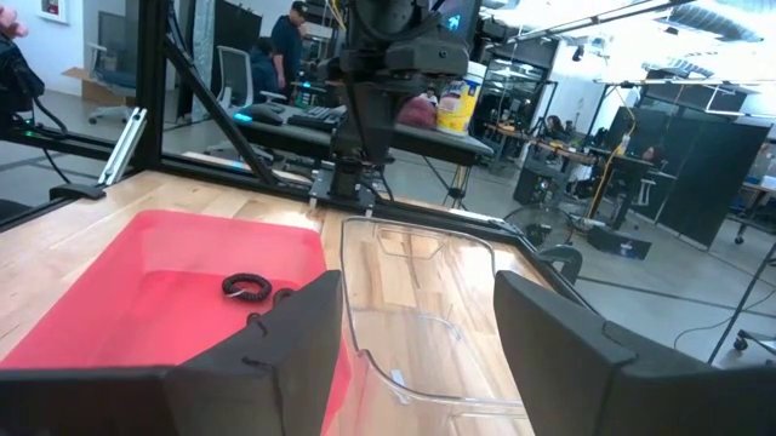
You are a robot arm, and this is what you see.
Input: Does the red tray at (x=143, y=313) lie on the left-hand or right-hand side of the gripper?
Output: Left.
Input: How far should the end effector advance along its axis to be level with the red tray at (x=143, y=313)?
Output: 207 millimeters.
